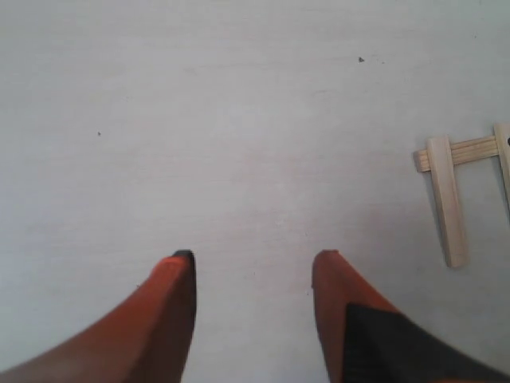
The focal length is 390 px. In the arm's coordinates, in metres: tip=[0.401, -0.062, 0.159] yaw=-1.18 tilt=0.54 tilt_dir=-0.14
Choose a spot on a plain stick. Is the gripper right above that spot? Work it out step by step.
Plain stick: pixel (447, 200)
Spot straight below the gripper: (187, 241)
Error right in the picture: about 0.213 m
Error up in the picture: about 0.032 m
Picture right, in the arm's axes = (cos(yaw), sin(yaw)) = (cos(-1.18), sin(-1.18)) = (0.381, -0.925)
Picture up, in the arm's axes = (-sin(yaw), cos(yaw)) = (0.925, 0.381)
Move = error right * picture right + error up * picture up = 0.213 * (0.381, -0.925) + 0.032 * (0.925, 0.381) = (0.111, -0.185) m
New position = tip + move = (0.401, -0.062) + (0.111, -0.185) = (0.512, -0.247) m
Length of the move = sqrt(0.111^2 + (-0.185)^2) = 0.216 m
Lined up (within 0.02 m)? 0.216 >= 0.02, so no
